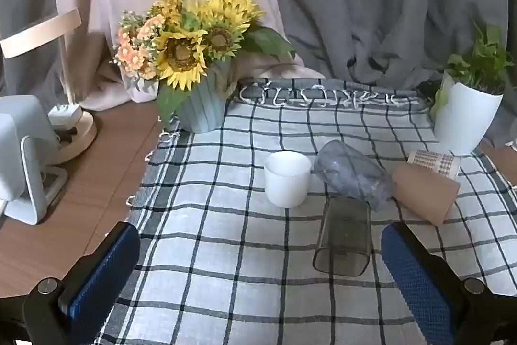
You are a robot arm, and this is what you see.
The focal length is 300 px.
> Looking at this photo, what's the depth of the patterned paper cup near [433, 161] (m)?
0.427 meters
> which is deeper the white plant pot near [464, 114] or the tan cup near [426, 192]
the white plant pot
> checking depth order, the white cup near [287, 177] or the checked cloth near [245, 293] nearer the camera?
the checked cloth
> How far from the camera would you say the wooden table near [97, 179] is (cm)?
48.7 centimeters
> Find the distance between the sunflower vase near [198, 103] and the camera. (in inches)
21.3 inches
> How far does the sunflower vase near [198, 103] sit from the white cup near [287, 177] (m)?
0.246 meters
